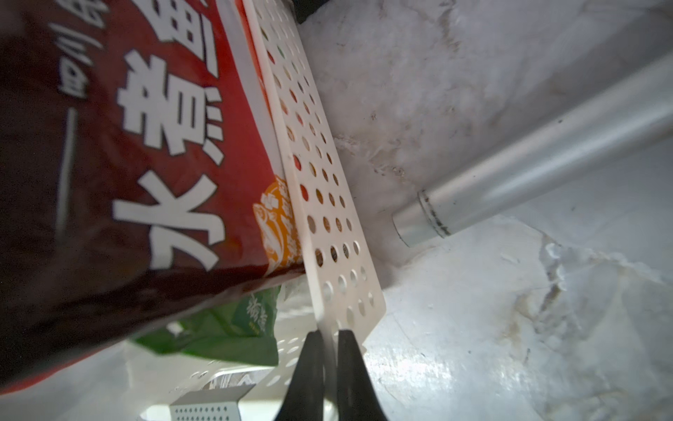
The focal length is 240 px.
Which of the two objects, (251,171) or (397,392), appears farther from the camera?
(397,392)

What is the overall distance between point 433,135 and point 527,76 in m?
0.057

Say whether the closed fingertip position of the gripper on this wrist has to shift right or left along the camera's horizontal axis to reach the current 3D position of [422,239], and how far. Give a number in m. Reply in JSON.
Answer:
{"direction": "right", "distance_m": 0.055}

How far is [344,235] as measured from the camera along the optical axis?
136mm

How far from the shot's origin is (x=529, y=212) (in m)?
0.137

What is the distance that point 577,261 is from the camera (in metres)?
0.128

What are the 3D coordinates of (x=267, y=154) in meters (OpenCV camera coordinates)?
(-0.028, -0.023, 0.103)

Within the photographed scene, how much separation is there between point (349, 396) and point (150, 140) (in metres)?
0.086

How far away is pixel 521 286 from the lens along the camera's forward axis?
5.50 inches

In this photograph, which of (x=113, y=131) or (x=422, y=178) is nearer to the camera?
(x=113, y=131)

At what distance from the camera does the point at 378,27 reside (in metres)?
0.177

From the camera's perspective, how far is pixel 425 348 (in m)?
0.165

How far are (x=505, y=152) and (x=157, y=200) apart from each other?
0.497 ft

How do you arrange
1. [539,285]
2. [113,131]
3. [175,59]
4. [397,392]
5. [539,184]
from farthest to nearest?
[397,392], [539,285], [539,184], [175,59], [113,131]

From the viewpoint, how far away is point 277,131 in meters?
0.114

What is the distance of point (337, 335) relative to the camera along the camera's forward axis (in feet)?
0.296

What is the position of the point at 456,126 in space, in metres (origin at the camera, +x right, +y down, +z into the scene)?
(0.082, -0.051, 0.154)

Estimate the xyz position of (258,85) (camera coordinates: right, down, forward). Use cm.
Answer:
(-3.6, -5.7, 11.7)

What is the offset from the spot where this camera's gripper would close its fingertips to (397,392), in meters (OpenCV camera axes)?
(0.048, 0.075, 0.079)

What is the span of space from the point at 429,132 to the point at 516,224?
75 millimetres

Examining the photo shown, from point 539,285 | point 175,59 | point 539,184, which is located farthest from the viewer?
point 539,285

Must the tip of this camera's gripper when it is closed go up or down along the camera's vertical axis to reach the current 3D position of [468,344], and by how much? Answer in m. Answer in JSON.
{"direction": "down", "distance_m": 0.031}

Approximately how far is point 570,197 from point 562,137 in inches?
1.58

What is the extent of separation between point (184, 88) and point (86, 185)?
0.045 m

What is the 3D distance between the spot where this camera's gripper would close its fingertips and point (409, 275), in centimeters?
9.2

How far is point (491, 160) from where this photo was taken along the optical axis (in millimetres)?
125
